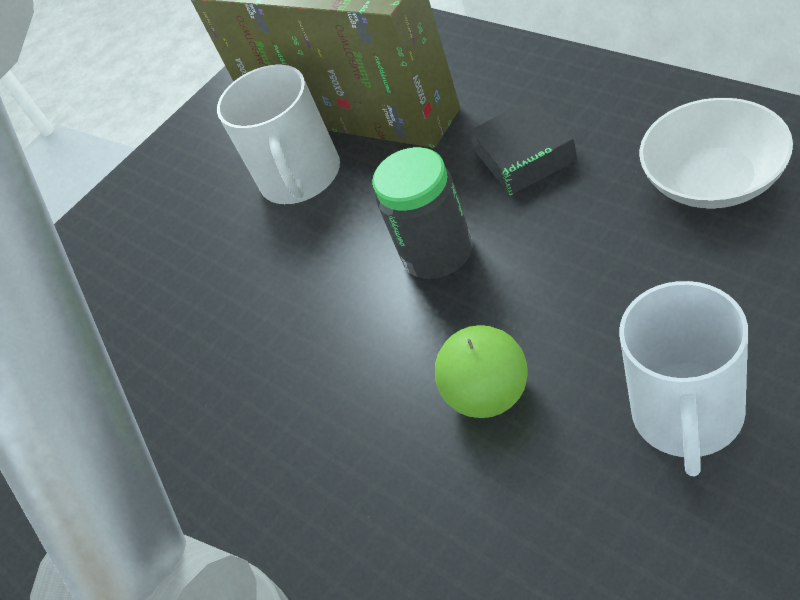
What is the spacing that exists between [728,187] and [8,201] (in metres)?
0.602

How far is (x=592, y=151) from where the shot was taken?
33.74 inches

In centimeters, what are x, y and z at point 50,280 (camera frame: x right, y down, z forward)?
(-16.0, -0.9, 41.3)

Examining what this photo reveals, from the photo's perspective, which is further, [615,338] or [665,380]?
[615,338]

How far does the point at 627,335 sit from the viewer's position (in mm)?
622

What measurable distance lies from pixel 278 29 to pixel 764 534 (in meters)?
0.625

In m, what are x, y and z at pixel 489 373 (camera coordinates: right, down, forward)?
(0.066, 0.054, 0.665)

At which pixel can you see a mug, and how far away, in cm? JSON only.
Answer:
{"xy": [686, 348], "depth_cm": 67.4}

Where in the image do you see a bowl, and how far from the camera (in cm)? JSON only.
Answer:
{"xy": [716, 152], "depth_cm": 80.8}

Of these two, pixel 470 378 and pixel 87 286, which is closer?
pixel 470 378

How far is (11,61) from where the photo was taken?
13.99 inches

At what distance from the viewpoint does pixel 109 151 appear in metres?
1.731

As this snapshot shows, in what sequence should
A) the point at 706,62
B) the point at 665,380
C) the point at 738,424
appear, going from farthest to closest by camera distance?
1. the point at 706,62
2. the point at 738,424
3. the point at 665,380

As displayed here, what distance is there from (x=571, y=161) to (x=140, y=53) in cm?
228.2

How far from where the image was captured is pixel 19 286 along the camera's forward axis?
1.308 feet

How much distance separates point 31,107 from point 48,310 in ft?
4.991

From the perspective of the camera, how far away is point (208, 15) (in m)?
0.922

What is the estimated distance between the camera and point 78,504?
1.530 ft

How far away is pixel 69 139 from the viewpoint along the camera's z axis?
1.794 m
